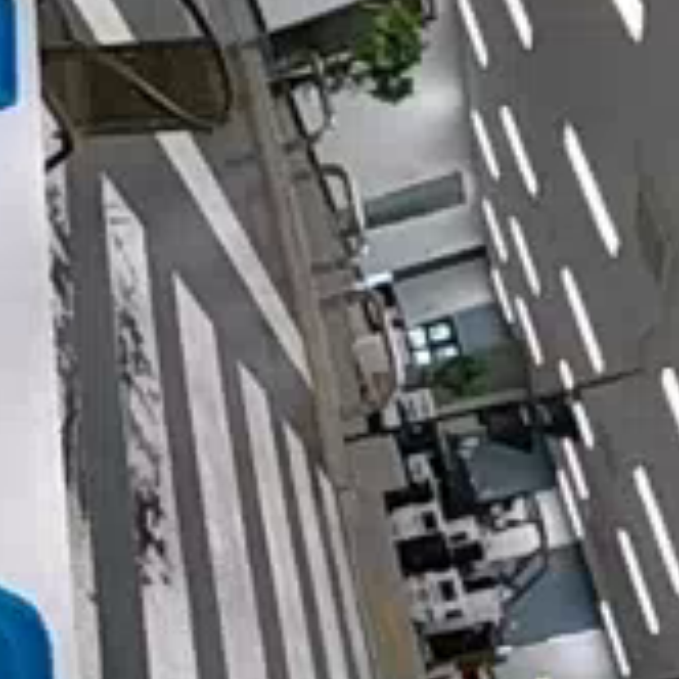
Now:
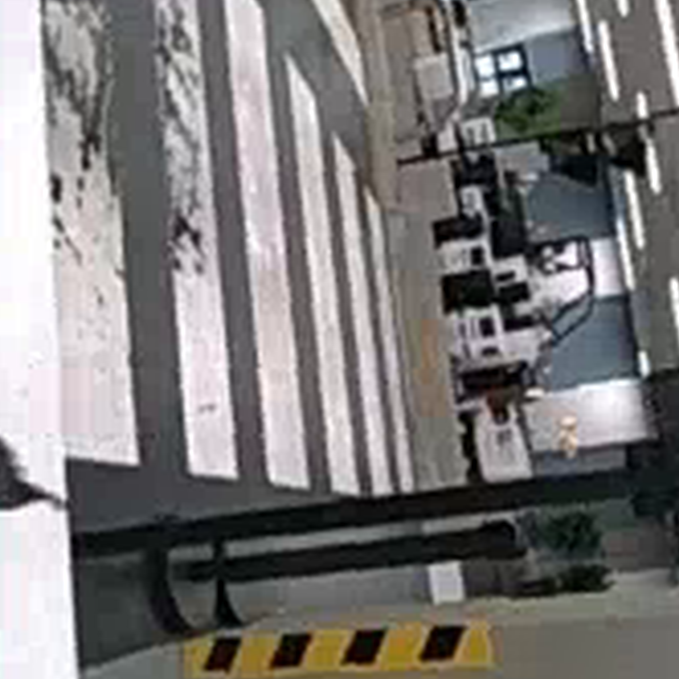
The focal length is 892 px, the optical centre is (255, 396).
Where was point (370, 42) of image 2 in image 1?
[311, 333]
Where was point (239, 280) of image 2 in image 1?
[203, 580]
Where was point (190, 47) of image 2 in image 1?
[149, 368]
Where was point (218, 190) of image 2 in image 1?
[180, 495]
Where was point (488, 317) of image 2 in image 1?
[448, 580]
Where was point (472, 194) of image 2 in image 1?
[418, 461]
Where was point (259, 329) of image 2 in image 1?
[226, 630]
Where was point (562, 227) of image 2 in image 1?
[507, 485]
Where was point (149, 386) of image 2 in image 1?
out of view
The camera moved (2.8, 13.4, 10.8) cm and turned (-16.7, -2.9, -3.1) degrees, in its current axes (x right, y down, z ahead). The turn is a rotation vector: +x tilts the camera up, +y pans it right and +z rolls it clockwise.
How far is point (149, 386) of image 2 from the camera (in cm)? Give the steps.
Match in image 1: out of view, so can't triangulate
Estimated depth ~ 238.3 cm
